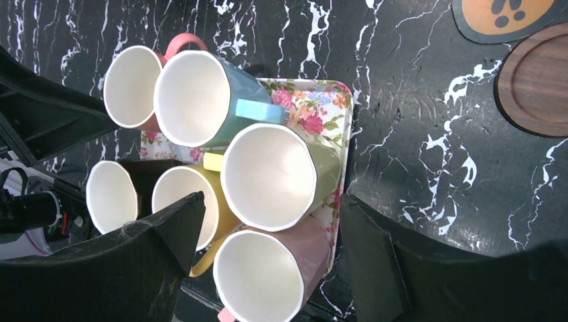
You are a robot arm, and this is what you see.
Forward distance along the gripper's pointing direction, fingertips to the dark wooden coaster located at <533, 75>? Roughly is fine. Reply in plain English.
5 inches along the approach axis.

side-to-side offset of the dark wooden coaster located at <533, 75> from fingertips
Roughly is fine. Reply in plain English.
Best guess: 8 inches to the right.

